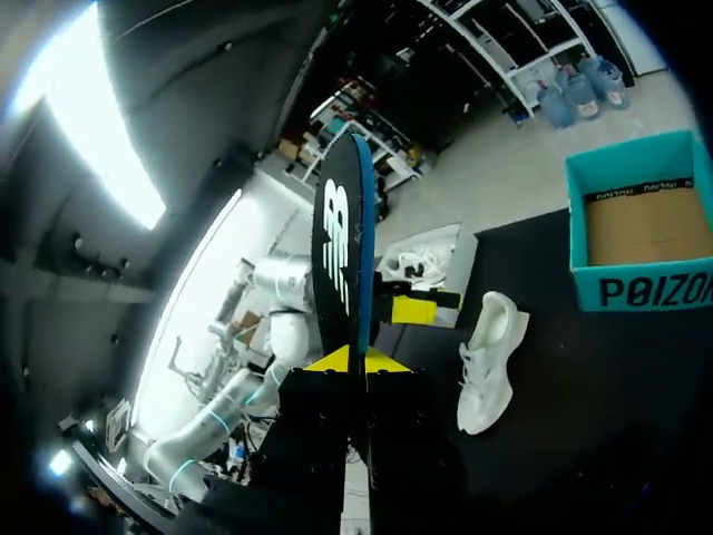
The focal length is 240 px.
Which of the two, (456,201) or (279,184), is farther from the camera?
(279,184)

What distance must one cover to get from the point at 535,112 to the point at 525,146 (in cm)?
67.1

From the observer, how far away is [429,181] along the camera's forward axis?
3.140 metres

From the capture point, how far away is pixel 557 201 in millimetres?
1187

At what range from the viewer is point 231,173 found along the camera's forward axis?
4.447 m

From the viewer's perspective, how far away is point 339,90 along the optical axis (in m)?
2.806

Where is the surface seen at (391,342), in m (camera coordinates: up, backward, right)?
(-0.271, -0.763, 0.112)

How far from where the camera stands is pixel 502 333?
37.1 cm

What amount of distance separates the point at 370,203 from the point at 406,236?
2843 millimetres

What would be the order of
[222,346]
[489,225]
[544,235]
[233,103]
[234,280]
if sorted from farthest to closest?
[233,103], [489,225], [234,280], [222,346], [544,235]

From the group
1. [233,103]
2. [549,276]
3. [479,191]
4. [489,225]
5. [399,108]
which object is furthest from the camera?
[399,108]

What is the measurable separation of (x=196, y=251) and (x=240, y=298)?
3491 mm

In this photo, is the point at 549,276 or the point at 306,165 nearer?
the point at 549,276

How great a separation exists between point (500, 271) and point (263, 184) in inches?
205.85

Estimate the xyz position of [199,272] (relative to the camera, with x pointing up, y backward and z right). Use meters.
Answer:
(-0.202, -4.041, -3.233)

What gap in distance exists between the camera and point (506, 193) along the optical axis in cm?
171.4

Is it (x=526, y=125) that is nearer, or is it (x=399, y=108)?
(x=526, y=125)

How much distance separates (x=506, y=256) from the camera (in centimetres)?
54.4

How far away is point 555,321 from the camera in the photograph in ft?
1.120

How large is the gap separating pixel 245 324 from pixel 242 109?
407.2 centimetres

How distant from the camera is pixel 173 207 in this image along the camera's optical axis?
11.357 feet

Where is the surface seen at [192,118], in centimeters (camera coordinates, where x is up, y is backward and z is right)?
(207.9, -229.3, -240.2)

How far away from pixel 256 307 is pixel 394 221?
116.72 inches
